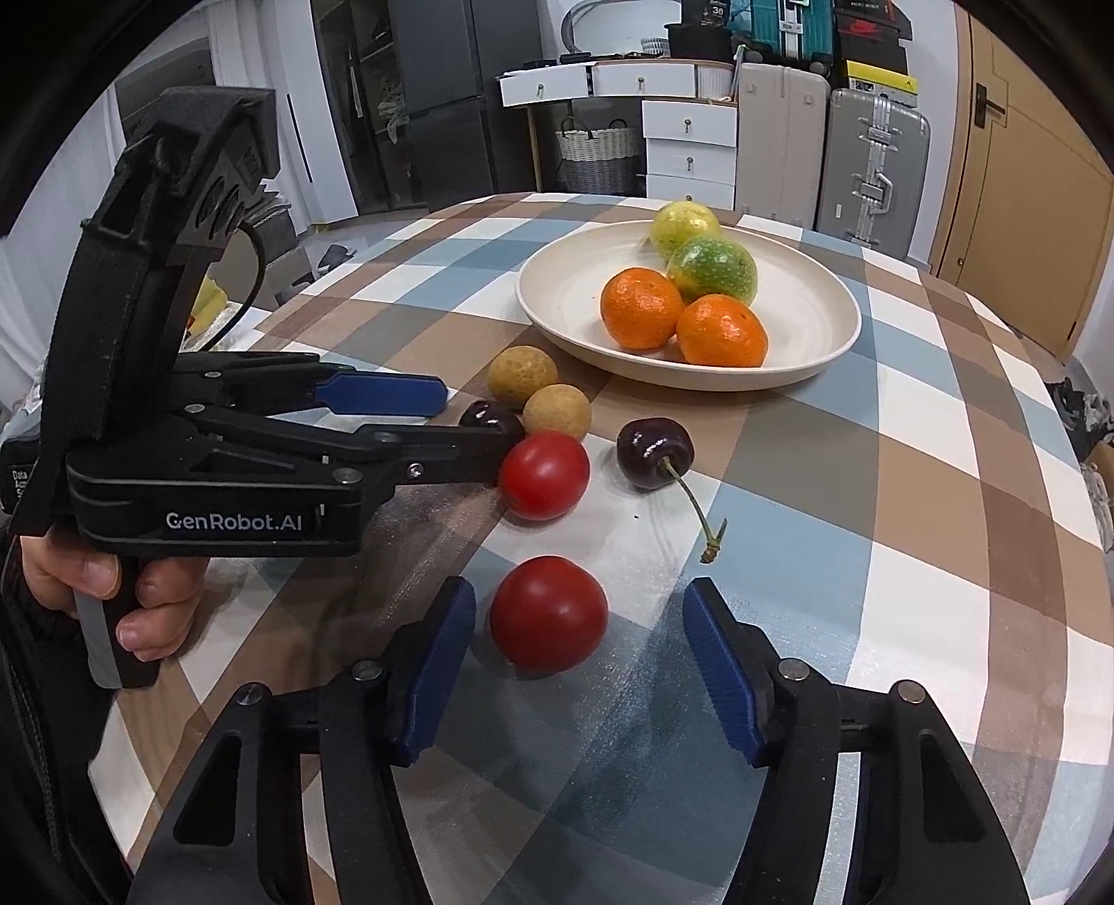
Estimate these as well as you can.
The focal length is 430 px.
Would the red tomato near 547,608 lead if the red tomato near 547,608 and the dark cherry near 485,413 got reeled in toward the camera together?
(1) no
(2) yes
Answer:
(2)
A crop window is centered on the green fruit near 705,265. To re-center it on the dark cherry near 485,413, which way should it slide, right or left?
(1) left
(2) right
Answer:
(1)
